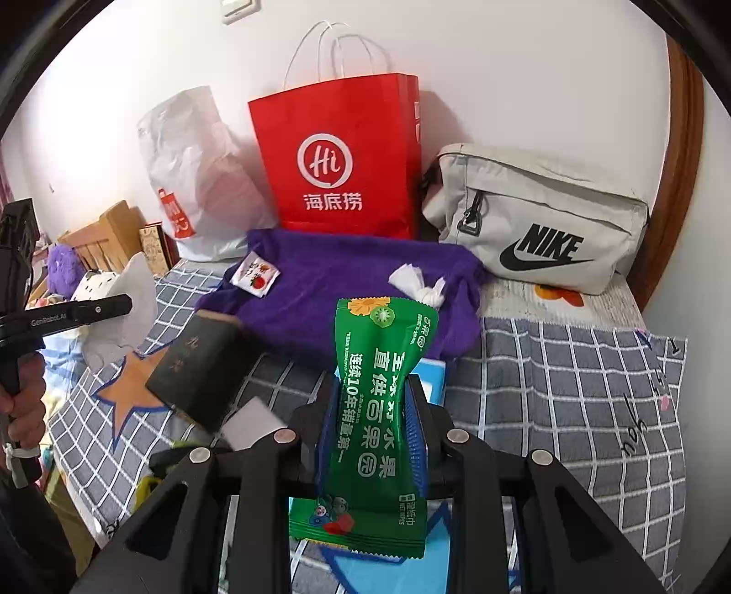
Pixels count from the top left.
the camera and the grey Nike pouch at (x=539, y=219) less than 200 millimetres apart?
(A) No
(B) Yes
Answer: (A)
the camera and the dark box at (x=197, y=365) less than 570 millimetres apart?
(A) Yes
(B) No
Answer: (A)
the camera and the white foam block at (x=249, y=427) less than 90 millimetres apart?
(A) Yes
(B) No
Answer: (B)
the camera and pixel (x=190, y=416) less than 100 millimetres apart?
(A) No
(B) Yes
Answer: (A)
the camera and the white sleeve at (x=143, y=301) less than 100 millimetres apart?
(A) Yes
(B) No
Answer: (B)
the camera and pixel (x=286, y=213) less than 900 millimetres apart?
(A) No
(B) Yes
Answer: (B)
